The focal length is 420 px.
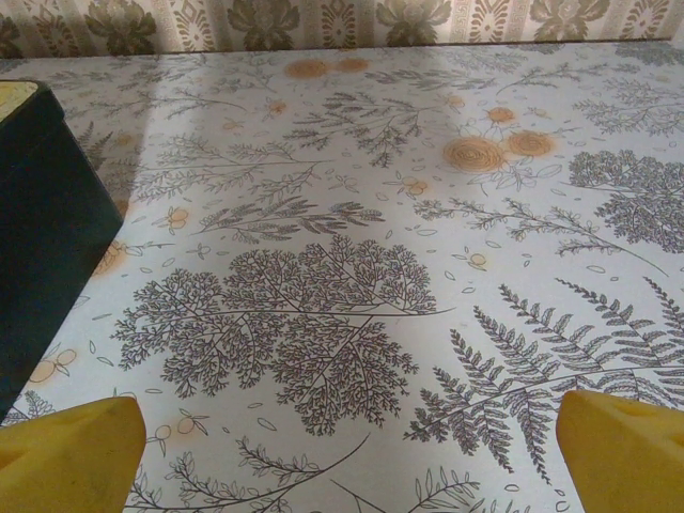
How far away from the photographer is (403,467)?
0.16 m

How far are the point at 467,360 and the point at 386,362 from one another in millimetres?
36

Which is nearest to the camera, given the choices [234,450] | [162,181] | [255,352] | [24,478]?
[24,478]

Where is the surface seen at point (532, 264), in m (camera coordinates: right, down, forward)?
(0.098, 0.004, 0.217)

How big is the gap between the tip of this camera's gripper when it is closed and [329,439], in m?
0.08

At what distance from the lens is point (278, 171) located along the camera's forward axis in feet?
0.91

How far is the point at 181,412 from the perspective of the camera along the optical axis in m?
0.17

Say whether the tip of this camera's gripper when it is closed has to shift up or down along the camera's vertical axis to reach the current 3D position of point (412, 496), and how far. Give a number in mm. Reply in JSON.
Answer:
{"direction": "down", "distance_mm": 51}

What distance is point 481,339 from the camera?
0.623ft

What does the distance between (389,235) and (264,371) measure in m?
0.10

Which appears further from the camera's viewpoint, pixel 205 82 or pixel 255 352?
pixel 205 82

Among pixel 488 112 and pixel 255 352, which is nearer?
pixel 255 352

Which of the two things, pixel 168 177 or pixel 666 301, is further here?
pixel 168 177

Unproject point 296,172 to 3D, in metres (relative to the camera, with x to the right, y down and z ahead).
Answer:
(-0.032, -0.055, 0.275)

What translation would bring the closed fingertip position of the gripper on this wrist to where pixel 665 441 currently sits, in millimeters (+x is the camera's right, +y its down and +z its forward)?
(50, -6, -27)

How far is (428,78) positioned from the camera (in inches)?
13.91

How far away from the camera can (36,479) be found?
6.4cm

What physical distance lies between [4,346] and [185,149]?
0.17m

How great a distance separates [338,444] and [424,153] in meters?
0.20

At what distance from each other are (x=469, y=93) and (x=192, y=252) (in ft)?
0.81

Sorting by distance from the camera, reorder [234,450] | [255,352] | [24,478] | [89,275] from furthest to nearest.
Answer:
1. [89,275]
2. [255,352]
3. [234,450]
4. [24,478]

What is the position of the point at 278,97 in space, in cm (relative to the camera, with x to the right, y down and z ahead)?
(-5.5, -13.0, 34.2)

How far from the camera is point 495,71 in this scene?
35.7 centimetres

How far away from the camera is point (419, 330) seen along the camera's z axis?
0.637 ft

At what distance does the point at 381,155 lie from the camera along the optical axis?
0.931 feet

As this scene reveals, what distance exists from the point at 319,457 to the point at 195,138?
24.3cm

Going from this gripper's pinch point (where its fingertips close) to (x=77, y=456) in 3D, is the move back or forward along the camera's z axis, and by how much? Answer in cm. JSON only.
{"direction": "back", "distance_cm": 2.1}
